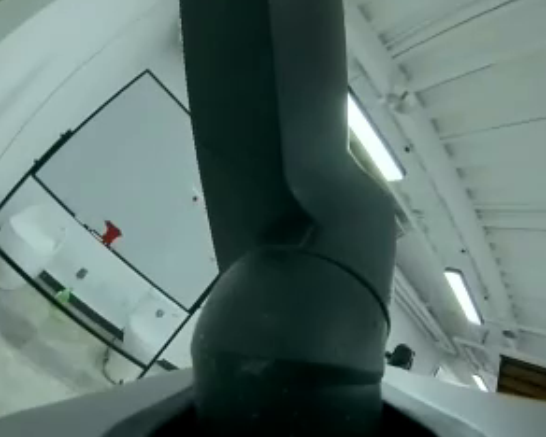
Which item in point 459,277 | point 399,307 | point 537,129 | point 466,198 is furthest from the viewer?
point 399,307

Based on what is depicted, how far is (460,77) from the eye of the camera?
1.45m

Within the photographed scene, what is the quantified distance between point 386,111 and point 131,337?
2534 mm

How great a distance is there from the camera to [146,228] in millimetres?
1519

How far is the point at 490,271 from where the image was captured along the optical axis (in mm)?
2344

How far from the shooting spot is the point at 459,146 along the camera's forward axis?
183.9 centimetres

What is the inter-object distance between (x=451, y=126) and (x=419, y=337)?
12.292ft

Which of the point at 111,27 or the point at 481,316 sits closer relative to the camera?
the point at 111,27

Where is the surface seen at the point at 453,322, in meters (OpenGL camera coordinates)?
(2.794, -1.619, -3.764)

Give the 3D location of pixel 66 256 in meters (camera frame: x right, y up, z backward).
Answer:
(-1.785, -0.326, -2.137)

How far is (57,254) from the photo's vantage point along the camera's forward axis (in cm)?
210.1

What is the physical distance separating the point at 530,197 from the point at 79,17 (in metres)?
3.18

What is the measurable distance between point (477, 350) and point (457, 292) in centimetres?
231.2

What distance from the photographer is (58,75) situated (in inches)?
57.80

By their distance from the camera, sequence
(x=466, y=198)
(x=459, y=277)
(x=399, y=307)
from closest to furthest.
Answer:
(x=466, y=198), (x=459, y=277), (x=399, y=307)

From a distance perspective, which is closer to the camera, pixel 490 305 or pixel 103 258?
pixel 103 258

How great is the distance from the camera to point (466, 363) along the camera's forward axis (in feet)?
14.78

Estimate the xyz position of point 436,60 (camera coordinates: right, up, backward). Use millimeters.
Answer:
(1013, 997, -1477)

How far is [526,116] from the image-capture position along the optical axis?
51.76 inches

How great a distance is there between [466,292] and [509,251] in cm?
63.0

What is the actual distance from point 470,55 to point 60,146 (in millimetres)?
2358

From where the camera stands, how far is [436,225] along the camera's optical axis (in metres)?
2.64
